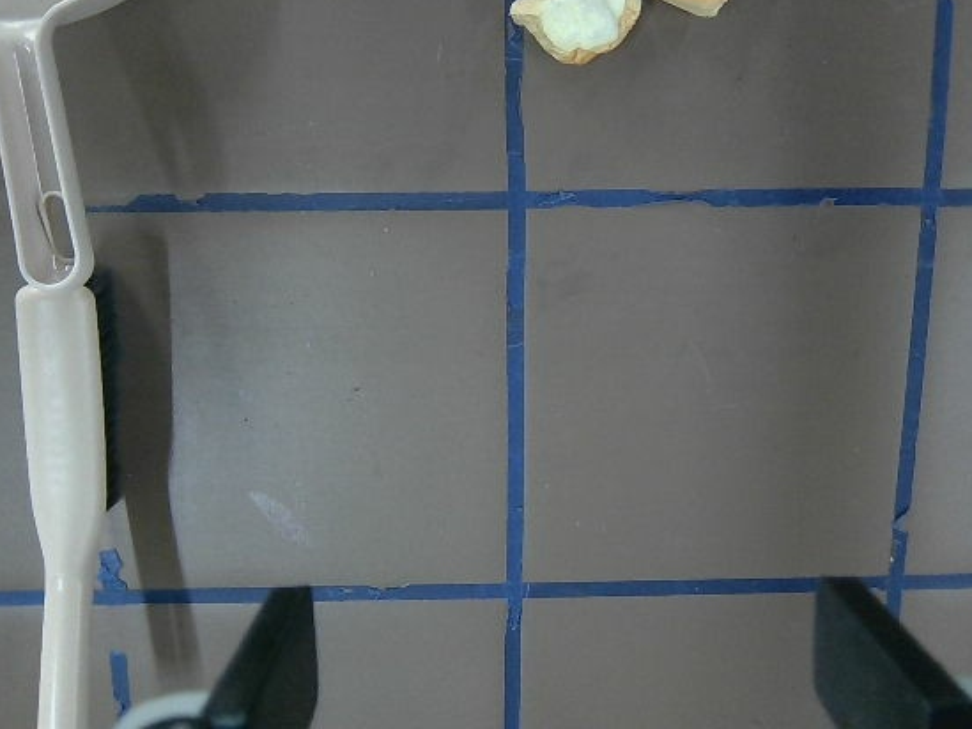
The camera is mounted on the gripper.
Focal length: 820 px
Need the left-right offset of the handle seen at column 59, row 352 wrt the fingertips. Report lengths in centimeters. My estimate is 23.7 centimeters to the left.
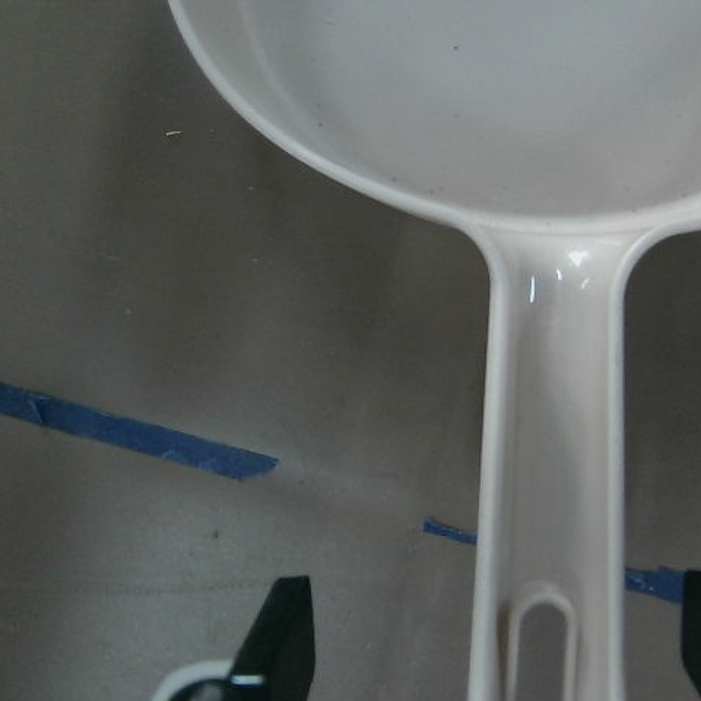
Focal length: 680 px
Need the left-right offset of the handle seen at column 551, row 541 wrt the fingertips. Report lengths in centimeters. My estimate is 1.1 centimeters to the right.
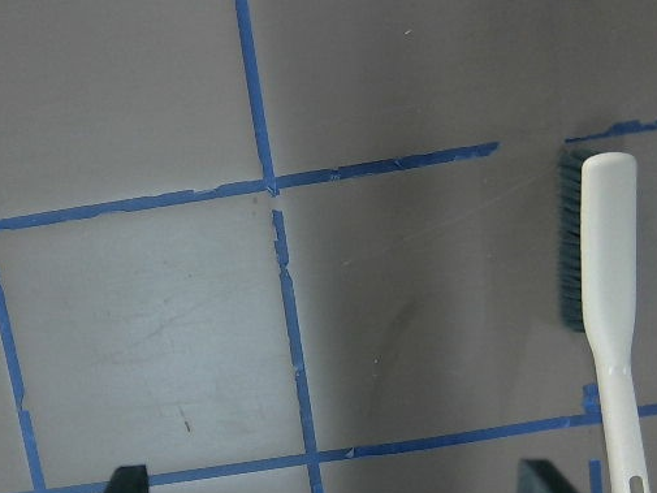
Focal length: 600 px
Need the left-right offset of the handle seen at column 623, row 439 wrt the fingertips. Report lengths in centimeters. My estimate is 23.8 centimeters to the right.
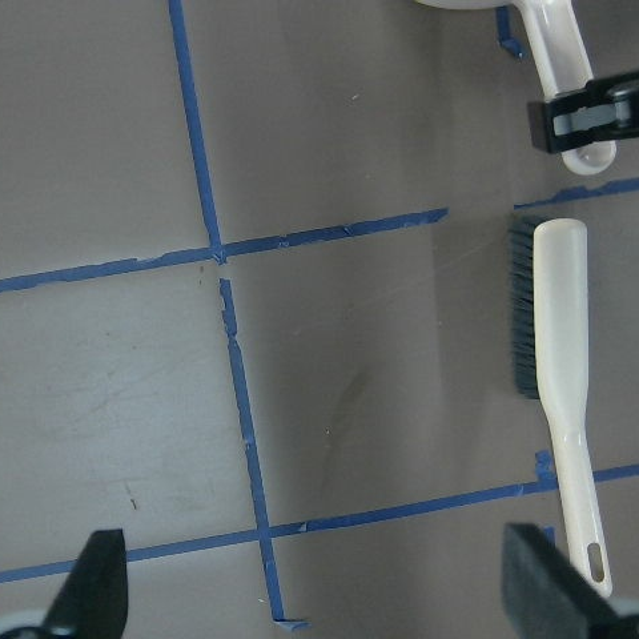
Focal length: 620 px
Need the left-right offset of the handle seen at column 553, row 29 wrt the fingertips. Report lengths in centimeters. My estimate is 18.6 centimeters to the right.
